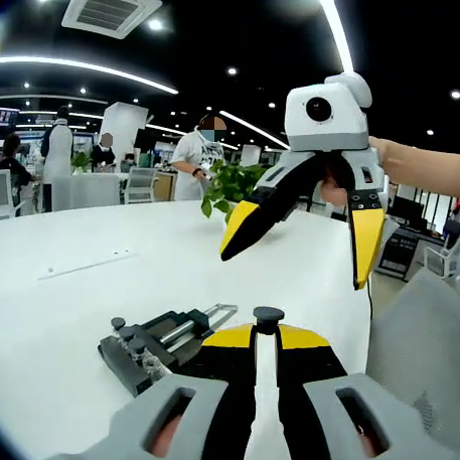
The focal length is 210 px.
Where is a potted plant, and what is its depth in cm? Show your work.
Location: (235, 181)
Opposite edges: (225, 220), (239, 165)
Size in pixels = √((239 - 225)² + (220 - 165)²) = 57 px
Real size ≈ 20.7 cm
Depth = focal length × real size / size in pixels = 210 × 20.7 / 57 = 76.3 cm
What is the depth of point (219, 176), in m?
0.752
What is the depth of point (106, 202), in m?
1.071
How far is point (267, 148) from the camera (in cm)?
521.0
